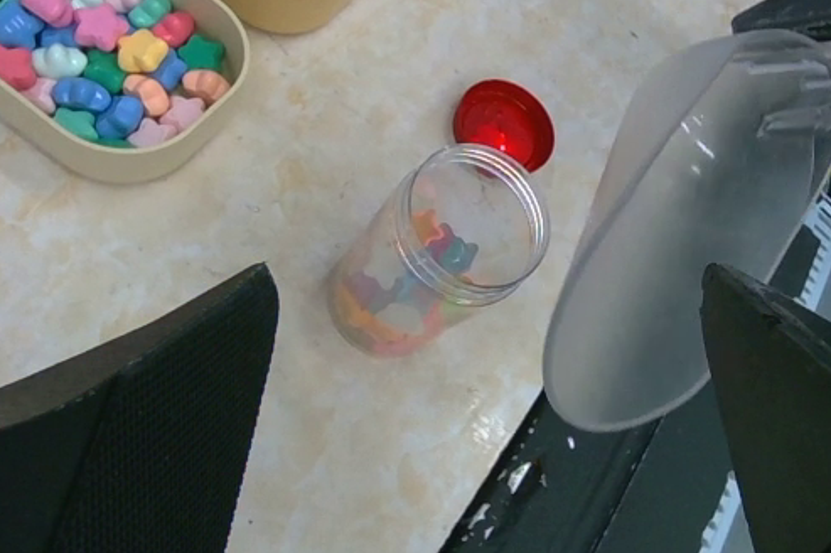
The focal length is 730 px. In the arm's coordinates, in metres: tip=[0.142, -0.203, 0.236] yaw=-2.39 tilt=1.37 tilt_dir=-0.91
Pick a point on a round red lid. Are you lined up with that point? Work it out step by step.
Round red lid: at (499, 120)
Where the gripper would land, going straight down: (296, 440)
Error right in the image ≈ 0.102 m
Error up in the image ≈ 0.197 m
Image right, in the arm's axes = (cos(yaw), sin(yaw)) = (cos(-2.39), sin(-2.39)) = (-0.731, -0.683)
Image up, in the arm's axes = (-sin(yaw), cos(yaw)) = (0.683, -0.731)
Move = error right × image right + error up × image up = 0.102 × (-0.731, -0.683) + 0.197 × (0.683, -0.731) = (0.060, -0.214) m
Goal = tip + move = (0.142, -0.203) + (0.060, -0.214) = (0.202, -0.417) m
Length of the move = √(0.060² + (-0.214)²) = 0.222 m
Lined up (within 0.02 m)? 0.222 ≥ 0.02, so no
